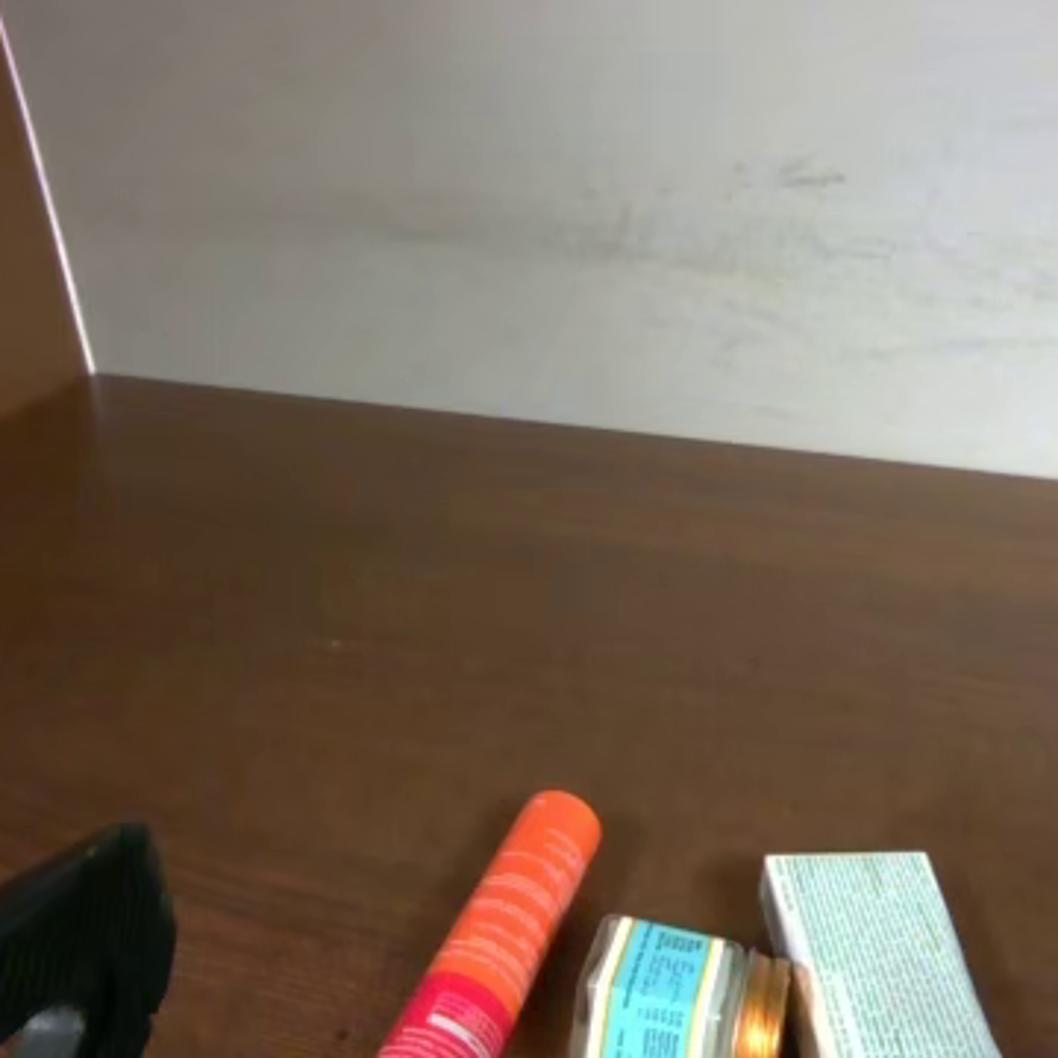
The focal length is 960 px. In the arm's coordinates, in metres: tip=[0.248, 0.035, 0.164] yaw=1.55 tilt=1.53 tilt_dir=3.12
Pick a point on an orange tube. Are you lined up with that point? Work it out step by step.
Orange tube: at (465, 1009)
Spot straight below the gripper: below the image
Error right in the image ≈ -0.038 m
Error up in the image ≈ 0.087 m
Image right, in the arm's axes = (cos(yaw), sin(yaw)) = (cos(1.55), sin(1.55)) = (0.021, 1.000)
Image up, in the arm's axes = (-sin(yaw), cos(yaw)) = (-1.000, 0.021)
Move = error right × image right + error up × image up = -0.038 × (0.021, 1.000) + 0.087 × (-1.000, 0.021) = (-0.088, -0.036) m
New position = tip + move = (0.248, 0.035) + (-0.088, -0.036) = (0.160, -0.001) m
Distance to move = √((-0.088)² + (-0.036)²) = 0.095 m
Lined up (within 0.02 m)? 0.095 ≥ 0.02, so no
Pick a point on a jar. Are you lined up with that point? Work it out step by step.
Jar: at (680, 994)
Spot straight below the gripper: below the image
Error right in the image ≈ 0.016 m
Error up in the image ≈ 0.087 m
Image right, in the arm's axes = (cos(yaw), sin(yaw)) = (cos(1.55), sin(1.55)) = (0.021, 1.000)
Image up, in the arm's axes = (-sin(yaw), cos(yaw)) = (-1.000, 0.021)
Move = error right × image right + error up × image up = 0.016 × (0.021, 1.000) + 0.087 × (-1.000, 0.021) = (-0.087, 0.018) m
New position = tip + move = (0.248, 0.035) + (-0.087, 0.018) = (0.161, 0.053) m
Distance to move = √((-0.087)² + 0.018²) = 0.089 m
Lined up (within 0.02 m)? 0.089 ≥ 0.02, so no
